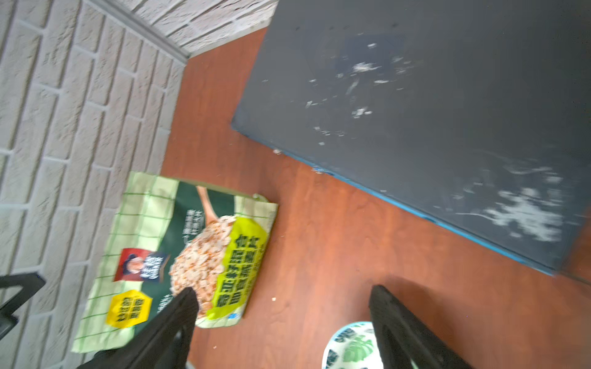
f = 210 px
Q: what depth is the surface at (152, 237) at
A: 0.25 m B: 0.12 m
A: A
Q: Tell me which of the surface at (181, 51) and the surface at (481, 194) sits nearer to the lens.
A: the surface at (481, 194) B: the surface at (181, 51)
A: A
Q: Is the surface at (489, 16) located more distant from the camera compared to the surface at (308, 203)?
A: No B: Yes
A: A
Q: what depth is the surface at (308, 89) at
A: 0.32 m B: 0.08 m C: 0.66 m D: 0.16 m
A: A
Q: Taking depth into account, what's the distance between the surface at (152, 237) and the surface at (48, 150)?
A: 0.92 m B: 0.51 m
A: B
Q: Under 0.2 m from the camera, the surface at (48, 150)?
A: No B: Yes
A: A
